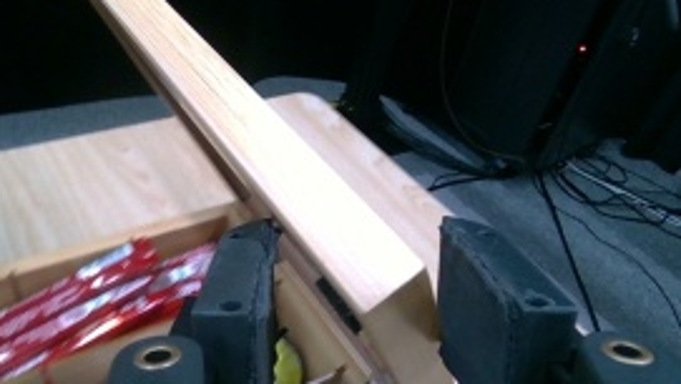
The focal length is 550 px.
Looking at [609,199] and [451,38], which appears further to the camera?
[609,199]

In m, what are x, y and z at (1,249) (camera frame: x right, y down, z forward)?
(-0.260, 0.044, 0.399)

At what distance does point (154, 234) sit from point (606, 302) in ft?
4.533

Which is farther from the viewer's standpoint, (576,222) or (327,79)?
(327,79)

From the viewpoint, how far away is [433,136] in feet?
5.975

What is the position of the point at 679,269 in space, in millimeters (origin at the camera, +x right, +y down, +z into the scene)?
(966, 224, 1593)

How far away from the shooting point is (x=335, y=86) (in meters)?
1.880

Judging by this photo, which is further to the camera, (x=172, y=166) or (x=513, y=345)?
(x=172, y=166)

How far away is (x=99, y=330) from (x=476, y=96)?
1.486 m

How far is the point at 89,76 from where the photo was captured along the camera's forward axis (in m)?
1.477

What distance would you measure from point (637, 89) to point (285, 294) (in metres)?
1.914

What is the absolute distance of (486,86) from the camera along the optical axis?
1605 mm

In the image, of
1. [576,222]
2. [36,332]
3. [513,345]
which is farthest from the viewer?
[576,222]

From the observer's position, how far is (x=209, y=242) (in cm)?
37.3

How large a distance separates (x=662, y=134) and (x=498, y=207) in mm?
790

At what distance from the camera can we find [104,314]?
0.977 ft

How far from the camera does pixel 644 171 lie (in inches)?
77.90

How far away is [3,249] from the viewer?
0.400 metres

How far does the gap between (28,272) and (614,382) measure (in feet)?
1.050

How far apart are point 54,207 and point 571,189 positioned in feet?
5.525

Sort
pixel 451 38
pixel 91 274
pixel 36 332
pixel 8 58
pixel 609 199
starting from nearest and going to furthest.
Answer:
pixel 36 332
pixel 91 274
pixel 8 58
pixel 451 38
pixel 609 199

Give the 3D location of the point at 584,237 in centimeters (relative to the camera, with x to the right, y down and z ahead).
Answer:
(70.9, 13.4, 162.6)

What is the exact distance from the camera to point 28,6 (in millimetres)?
1276
